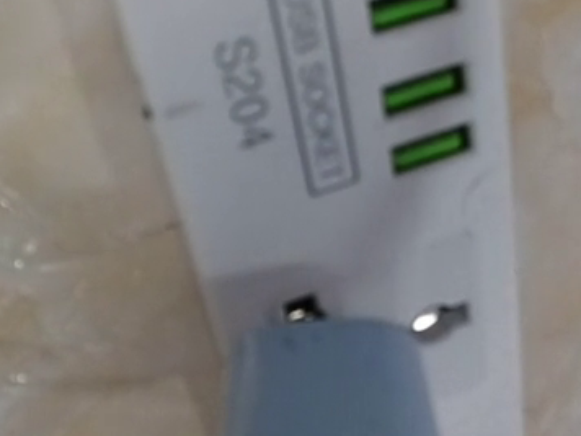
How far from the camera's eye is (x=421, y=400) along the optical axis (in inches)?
3.84

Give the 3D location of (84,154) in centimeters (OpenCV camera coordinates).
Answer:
(-3.3, -1.0, 13.2)

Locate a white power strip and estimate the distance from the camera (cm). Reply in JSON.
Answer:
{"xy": [319, 25], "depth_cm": 10.1}

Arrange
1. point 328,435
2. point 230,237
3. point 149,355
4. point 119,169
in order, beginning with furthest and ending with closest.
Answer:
point 149,355
point 119,169
point 230,237
point 328,435

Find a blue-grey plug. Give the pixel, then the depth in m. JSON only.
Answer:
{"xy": [333, 435], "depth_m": 0.089}

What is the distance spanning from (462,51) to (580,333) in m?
0.108

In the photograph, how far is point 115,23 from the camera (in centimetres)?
12.3

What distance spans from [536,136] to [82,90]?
87 mm

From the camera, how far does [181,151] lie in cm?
10.4

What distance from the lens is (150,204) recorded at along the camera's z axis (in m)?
0.141

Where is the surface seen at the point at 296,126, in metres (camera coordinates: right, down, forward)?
(0.001, -0.012, 0.107)

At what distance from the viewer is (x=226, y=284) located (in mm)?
116

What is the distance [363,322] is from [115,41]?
0.057m

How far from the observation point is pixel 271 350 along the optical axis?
0.102m

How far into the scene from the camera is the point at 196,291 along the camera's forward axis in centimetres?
15.2

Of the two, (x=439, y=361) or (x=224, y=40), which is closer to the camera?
(x=224, y=40)

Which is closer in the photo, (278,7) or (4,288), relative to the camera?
(278,7)

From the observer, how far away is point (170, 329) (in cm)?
15.5

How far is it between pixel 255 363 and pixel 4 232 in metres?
0.057
